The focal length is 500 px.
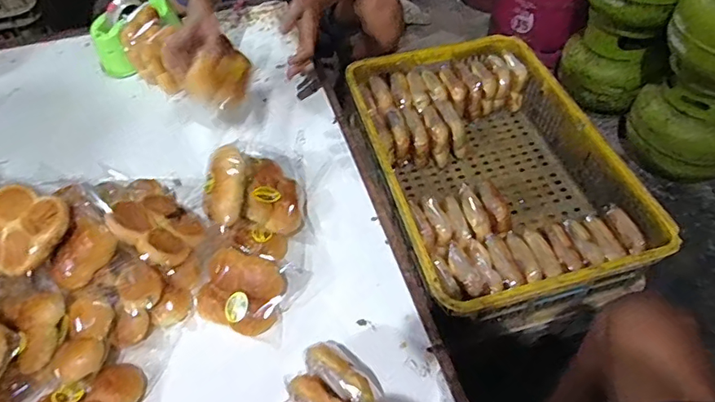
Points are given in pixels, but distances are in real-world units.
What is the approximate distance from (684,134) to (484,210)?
1.847 ft

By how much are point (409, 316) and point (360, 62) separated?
578 millimetres

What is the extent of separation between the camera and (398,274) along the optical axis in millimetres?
764

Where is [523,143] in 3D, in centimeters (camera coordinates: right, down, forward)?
(36.8, -13.0, 110.0)

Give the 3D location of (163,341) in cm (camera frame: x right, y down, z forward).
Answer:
(-26.7, 19.2, 70.9)

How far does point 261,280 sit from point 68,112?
587mm

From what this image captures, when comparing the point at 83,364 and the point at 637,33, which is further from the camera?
the point at 637,33

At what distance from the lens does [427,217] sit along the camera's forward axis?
87.4 cm

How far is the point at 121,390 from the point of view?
0.657 m

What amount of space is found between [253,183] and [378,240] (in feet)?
0.707

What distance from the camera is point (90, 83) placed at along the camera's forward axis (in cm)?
104.8

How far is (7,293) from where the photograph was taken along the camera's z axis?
2.295 feet

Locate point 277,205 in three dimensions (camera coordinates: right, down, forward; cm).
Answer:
(-12.0, 0.6, 75.8)

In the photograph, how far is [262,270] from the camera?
0.712 meters

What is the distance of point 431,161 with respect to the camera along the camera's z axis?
1.061m

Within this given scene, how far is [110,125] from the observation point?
3.104 ft

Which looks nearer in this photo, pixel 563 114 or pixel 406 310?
pixel 406 310

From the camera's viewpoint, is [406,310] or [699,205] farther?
[699,205]

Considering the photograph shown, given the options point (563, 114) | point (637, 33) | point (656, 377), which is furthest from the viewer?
point (637, 33)

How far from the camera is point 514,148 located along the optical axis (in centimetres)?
109.0

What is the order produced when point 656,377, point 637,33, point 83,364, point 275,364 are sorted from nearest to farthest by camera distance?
point 656,377 < point 83,364 < point 275,364 < point 637,33

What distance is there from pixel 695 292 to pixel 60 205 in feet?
3.864

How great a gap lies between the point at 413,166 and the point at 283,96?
305 millimetres
